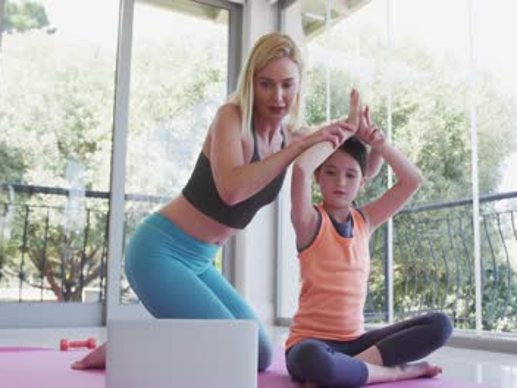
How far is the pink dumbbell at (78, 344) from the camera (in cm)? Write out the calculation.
Endpoints: (59, 344), (96, 343)
Real size ~ 13.7 cm
Size in pixels = sqrt((96 - 59)**2 + (344 - 343)**2) = 37 px
Focal length ~ 640 px
Depth = focal length * real size / size in pixels = 640 * 13.7 / 37 = 237.0 cm
